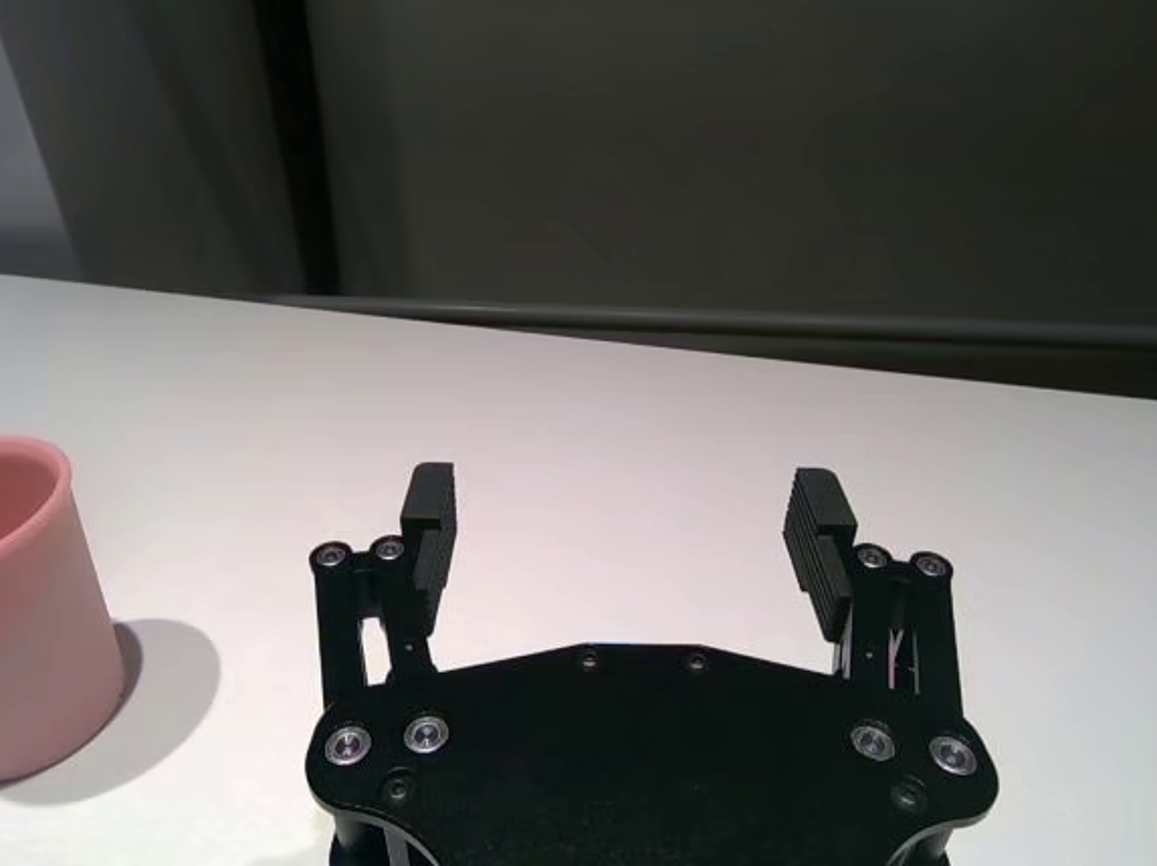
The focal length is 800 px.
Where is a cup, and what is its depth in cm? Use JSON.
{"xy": [21, 659], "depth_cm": 21.3}
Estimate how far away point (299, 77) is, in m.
0.899
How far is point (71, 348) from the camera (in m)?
0.466
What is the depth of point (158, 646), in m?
0.276
